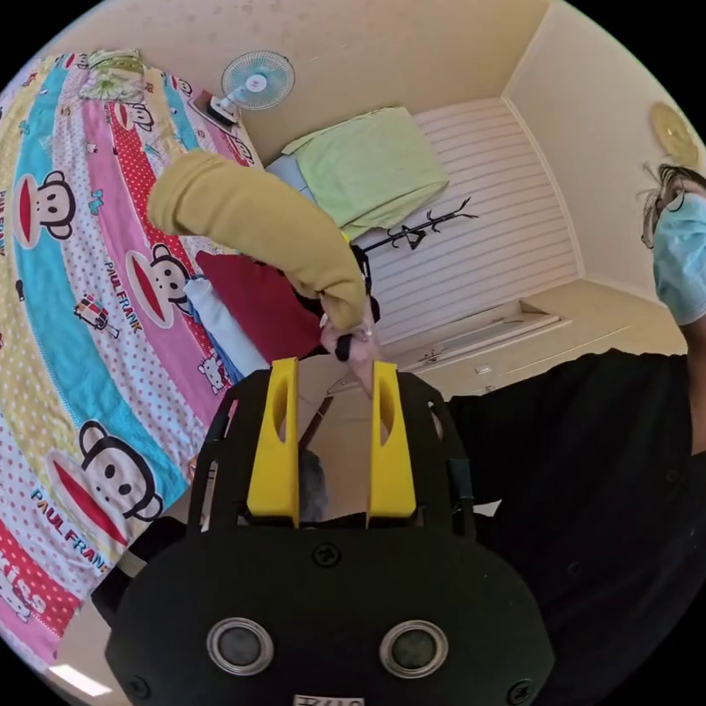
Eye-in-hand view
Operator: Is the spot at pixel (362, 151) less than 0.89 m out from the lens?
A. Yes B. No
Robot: B
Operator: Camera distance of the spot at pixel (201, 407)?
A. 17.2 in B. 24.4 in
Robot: A
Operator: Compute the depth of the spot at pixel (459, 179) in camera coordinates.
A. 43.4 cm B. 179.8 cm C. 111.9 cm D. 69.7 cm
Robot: B
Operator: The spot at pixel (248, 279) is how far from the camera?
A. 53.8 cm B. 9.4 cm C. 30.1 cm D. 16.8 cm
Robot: A
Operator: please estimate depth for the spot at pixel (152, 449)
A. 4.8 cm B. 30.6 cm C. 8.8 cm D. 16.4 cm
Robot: B
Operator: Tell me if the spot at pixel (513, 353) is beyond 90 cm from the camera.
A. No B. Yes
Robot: B
